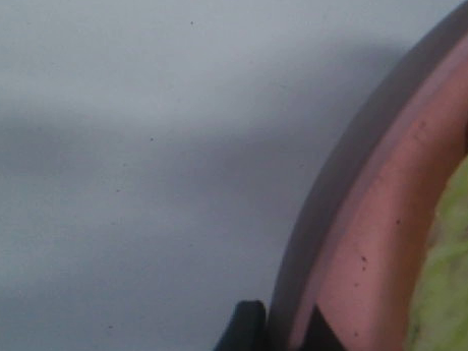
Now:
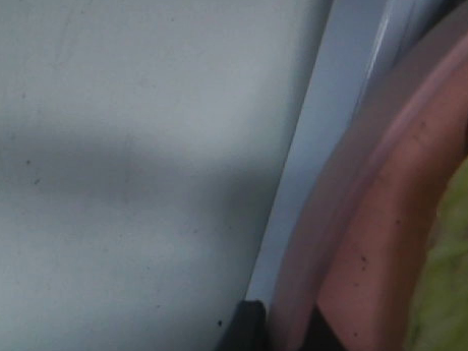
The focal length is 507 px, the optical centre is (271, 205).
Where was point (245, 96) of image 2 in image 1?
out of view
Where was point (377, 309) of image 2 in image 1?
moved
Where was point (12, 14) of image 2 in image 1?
out of view
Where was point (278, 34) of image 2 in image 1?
out of view
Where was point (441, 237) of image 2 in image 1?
moved
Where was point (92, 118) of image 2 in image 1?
out of view
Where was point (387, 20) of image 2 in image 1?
out of view
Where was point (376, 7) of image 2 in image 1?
out of view
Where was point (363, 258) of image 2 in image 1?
moved
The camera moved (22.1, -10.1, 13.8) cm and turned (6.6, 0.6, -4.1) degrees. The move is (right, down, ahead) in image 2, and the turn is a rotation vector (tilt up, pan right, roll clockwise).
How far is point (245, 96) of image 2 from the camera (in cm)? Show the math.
Match in image 1: out of view, so can't triangulate
Depth: about 17.7 cm
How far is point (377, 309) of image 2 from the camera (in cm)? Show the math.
Match in image 1: it moved, so can't triangulate
Depth: about 13.0 cm
